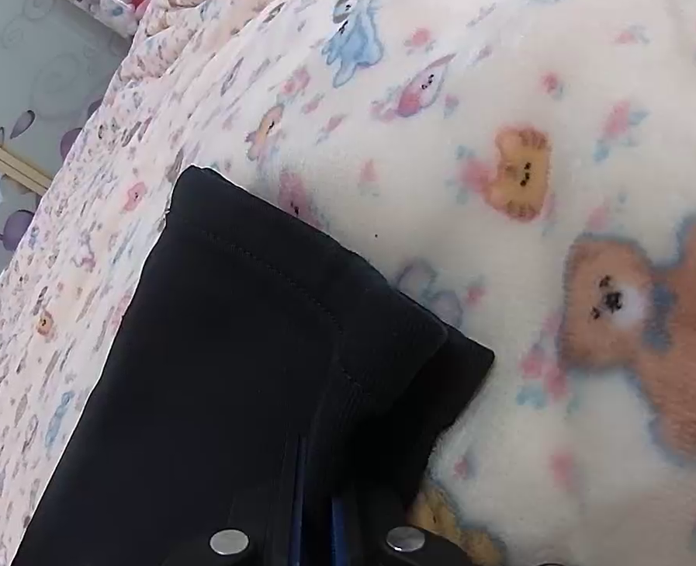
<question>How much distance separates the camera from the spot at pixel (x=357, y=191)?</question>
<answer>I'd say 5.5 inches.</answer>
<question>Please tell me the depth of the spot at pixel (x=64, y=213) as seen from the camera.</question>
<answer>Close to 28.0 inches.</answer>
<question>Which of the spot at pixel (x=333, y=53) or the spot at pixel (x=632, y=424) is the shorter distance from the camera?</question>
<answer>That's the spot at pixel (x=632, y=424).</answer>
